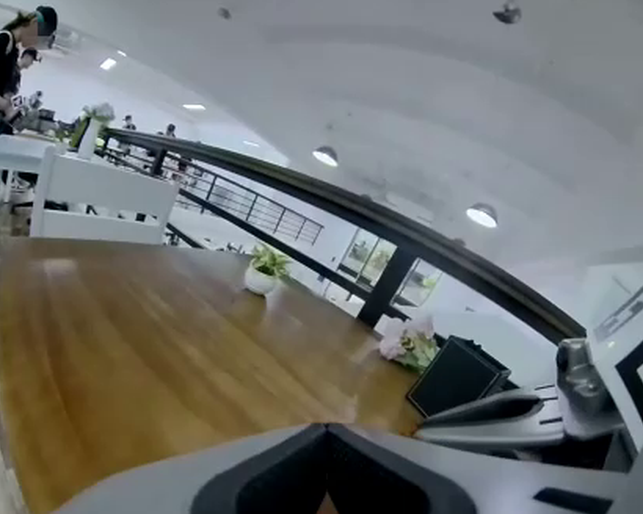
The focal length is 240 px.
* **camera range to the spot at pixel column 118, row 262:** 0.290 m
* **depth at the spot at pixel column 182, row 318:** 0.247 m
* **camera-to-spot at pixel column 297, row 351 distance:** 0.297 m
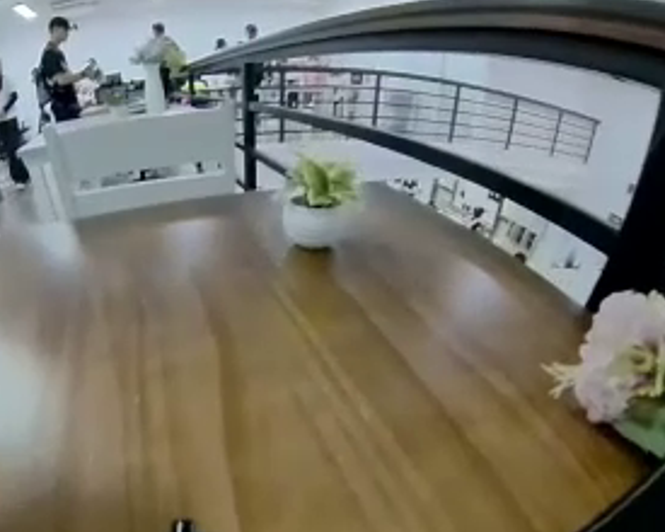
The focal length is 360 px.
* **camera range to the spot at pixel column 163, row 284:** 0.291 m
* **depth at the spot at pixel column 443, row 383:** 0.232 m
* **camera-to-spot at pixel column 235, row 296 distance:** 0.286 m
